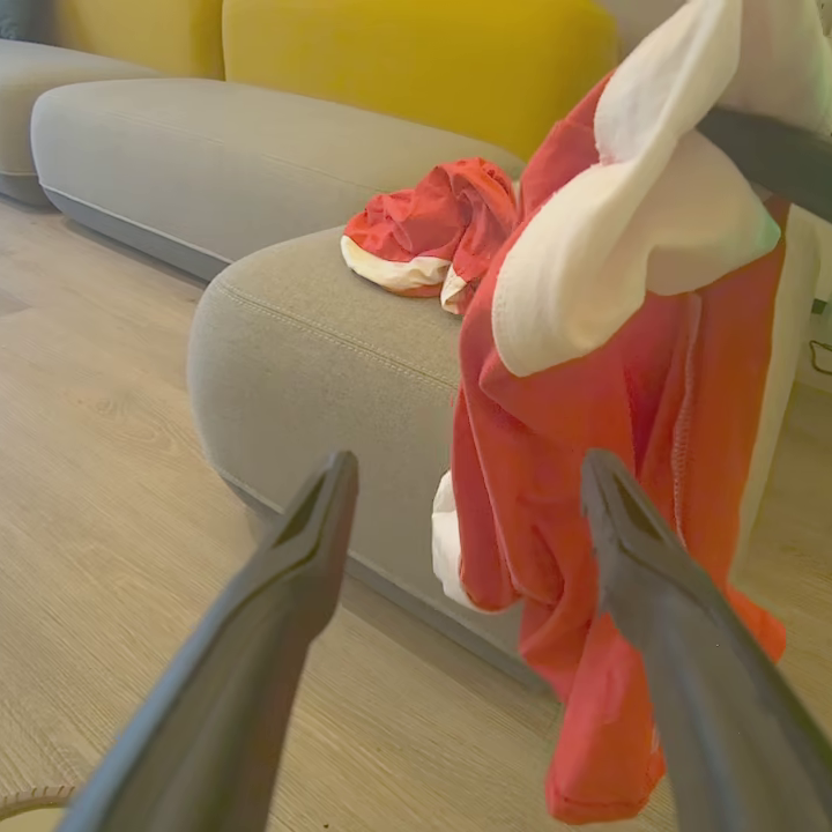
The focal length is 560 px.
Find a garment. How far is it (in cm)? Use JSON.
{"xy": [425, 235], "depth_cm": 51.6}
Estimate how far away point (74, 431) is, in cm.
84.9
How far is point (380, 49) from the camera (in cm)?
150.3
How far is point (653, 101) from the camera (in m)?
0.137
